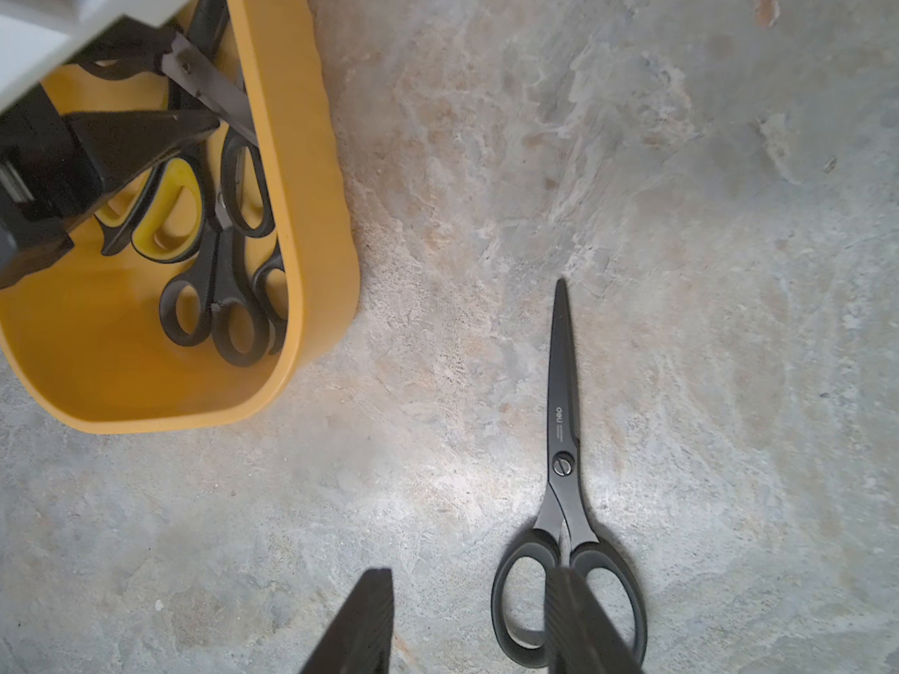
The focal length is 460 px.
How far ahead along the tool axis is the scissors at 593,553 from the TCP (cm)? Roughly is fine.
about 8 cm
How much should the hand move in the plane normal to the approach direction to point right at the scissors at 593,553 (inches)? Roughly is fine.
2 in to the right; 4 in down
